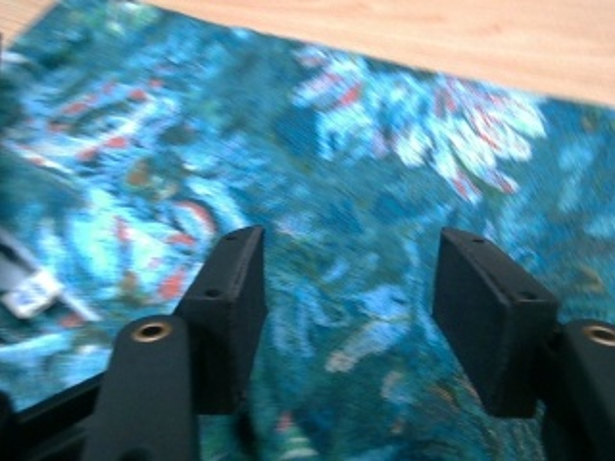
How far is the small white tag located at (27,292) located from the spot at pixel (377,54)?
19.6 cm.

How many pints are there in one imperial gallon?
Eight pints

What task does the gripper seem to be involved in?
It seems to be handling or getting ready to pick up a piece of fabric on a wooden surface.

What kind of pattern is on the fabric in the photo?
A floral pattern

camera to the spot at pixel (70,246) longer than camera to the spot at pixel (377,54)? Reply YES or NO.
NO.

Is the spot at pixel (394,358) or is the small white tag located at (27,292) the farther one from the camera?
The small white tag located at (27,292).

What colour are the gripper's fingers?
The gripper's fingers are black.

